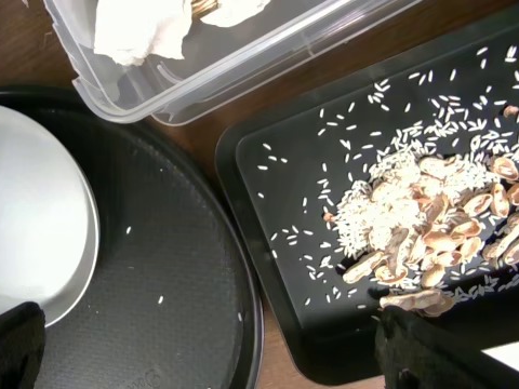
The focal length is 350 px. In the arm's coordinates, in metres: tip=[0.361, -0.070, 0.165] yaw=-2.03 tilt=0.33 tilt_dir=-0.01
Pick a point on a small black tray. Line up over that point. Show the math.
Small black tray: at (328, 329)
Where the gripper would land: (243, 211)
Error right in the image ≈ 0.066 m
Error up in the image ≈ -0.089 m
Image right, in the arm's axes = (cos(yaw), sin(yaw)) = (cos(-2.03), sin(-2.03)) = (-0.443, -0.896)
Image up, in the arm's axes = (-sin(yaw), cos(yaw)) = (0.896, -0.443)
Move = error right × image right + error up × image up = 0.066 × (-0.443, -0.896) + (-0.089) × (0.896, -0.443) = (-0.109, -0.020) m
New position = tip + move = (0.361, -0.070) + (-0.109, -0.020) = (0.252, -0.090) m
Distance to move = √((-0.109)² + (-0.020)²) = 0.111 m
Lined up before moving (within 0.02 m)? 0.111 ≥ 0.02, so no
